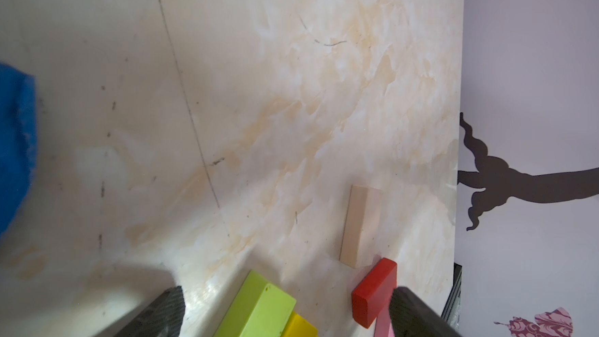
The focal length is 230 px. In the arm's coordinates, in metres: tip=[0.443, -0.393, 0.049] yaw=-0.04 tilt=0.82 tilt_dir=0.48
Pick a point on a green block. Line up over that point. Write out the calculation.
Green block: pixel (251, 334)
Going straight down, the gripper lands at: (247, 276)
Gap right in the picture: about -0.003 m
Gap up in the picture: about -0.024 m
Picture right, in the arm's axes = (cos(yaw), sin(yaw)) = (cos(-0.04), sin(-0.04)) = (0.999, -0.040)
Picture up, in the arm's axes = (-sin(yaw), cos(yaw)) = (0.040, 0.999)
Move = gap right * picture right + gap up * picture up = -0.003 * (0.999, -0.040) + (-0.024) * (0.040, 0.999) = (-0.004, -0.024) m
Goal = tip + move = (0.443, -0.393) + (-0.004, -0.024) = (0.439, -0.417) m
Distance to move = sqrt((-0.004)^2 + (-0.024)^2) = 0.024 m
Lined up before moving (within 0.02 m)? 0.024 >= 0.02, so no
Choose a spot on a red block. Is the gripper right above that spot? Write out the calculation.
Red block: pixel (375, 296)
Going straight down, the gripper lands at: (247, 276)
Gap right in the picture: about 0.125 m
Gap up in the picture: about -0.061 m
Picture right, in the arm's axes = (cos(yaw), sin(yaw)) = (cos(-0.04), sin(-0.04)) = (0.999, -0.040)
Picture up, in the arm's axes = (-sin(yaw), cos(yaw)) = (0.040, 0.999)
Move = gap right * picture right + gap up * picture up = 0.125 * (0.999, -0.040) + (-0.061) * (0.040, 0.999) = (0.122, -0.066) m
Goal = tip + move = (0.443, -0.393) + (0.122, -0.066) = (0.565, -0.459) m
Distance to move = sqrt(0.122^2 + (-0.066)^2) = 0.139 m
Lined up (within 0.02 m)? 0.139 >= 0.02, so no
